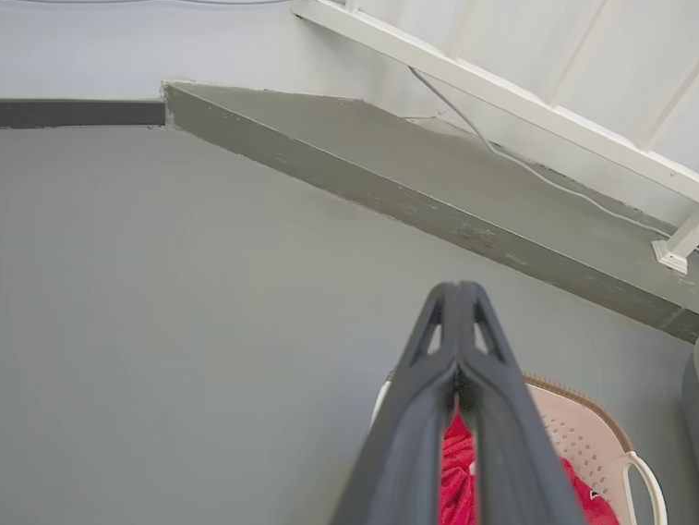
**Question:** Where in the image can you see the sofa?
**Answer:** not in view

**Question:** distance from camera to the spot at column 24, row 485? No need to be exact.
**Answer:** 44 cm

**Question:** Locate the basket with one point.
**Answer:** column 589, row 435

